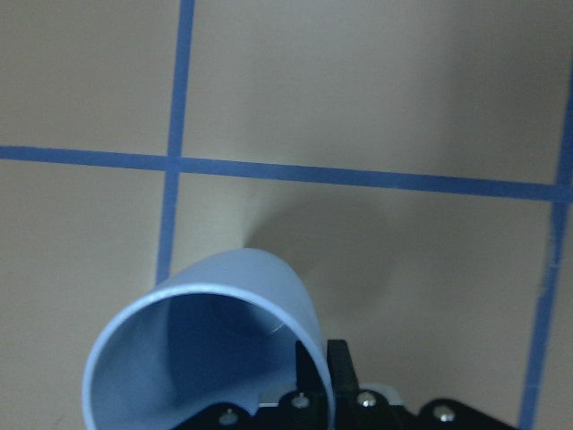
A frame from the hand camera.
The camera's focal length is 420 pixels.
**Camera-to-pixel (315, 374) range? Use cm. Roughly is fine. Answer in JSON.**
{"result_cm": 13}

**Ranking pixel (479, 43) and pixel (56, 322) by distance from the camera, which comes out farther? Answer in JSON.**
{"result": "pixel (56, 322)"}

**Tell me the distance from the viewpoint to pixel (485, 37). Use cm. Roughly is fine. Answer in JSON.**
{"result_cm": 24}

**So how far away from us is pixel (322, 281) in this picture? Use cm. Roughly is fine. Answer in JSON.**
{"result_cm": 26}

